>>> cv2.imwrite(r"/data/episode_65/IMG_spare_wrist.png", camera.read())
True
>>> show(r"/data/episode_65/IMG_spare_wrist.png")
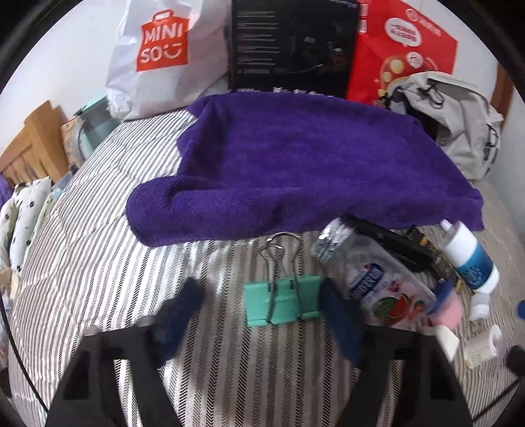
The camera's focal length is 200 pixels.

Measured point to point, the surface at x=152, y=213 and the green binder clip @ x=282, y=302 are 3.6 in apart.
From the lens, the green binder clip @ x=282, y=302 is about 4.0 in away.
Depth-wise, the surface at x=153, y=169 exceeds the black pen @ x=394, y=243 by 2.9 in.
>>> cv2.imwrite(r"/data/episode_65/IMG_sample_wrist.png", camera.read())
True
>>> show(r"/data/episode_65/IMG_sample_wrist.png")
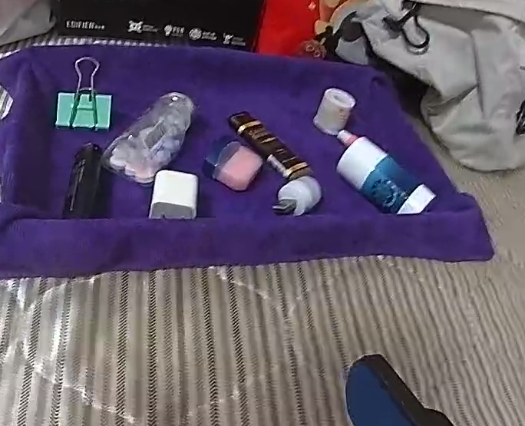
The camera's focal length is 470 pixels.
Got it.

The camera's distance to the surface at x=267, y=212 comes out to 12.9 in.
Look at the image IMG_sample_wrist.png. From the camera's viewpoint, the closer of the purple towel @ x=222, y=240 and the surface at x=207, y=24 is the purple towel @ x=222, y=240.
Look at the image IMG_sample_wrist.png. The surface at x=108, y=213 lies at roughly 11.2 in from the camera.
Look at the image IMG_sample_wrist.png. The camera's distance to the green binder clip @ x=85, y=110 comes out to 13.1 in.
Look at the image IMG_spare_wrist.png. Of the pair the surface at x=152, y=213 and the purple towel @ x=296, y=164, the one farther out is the purple towel @ x=296, y=164.
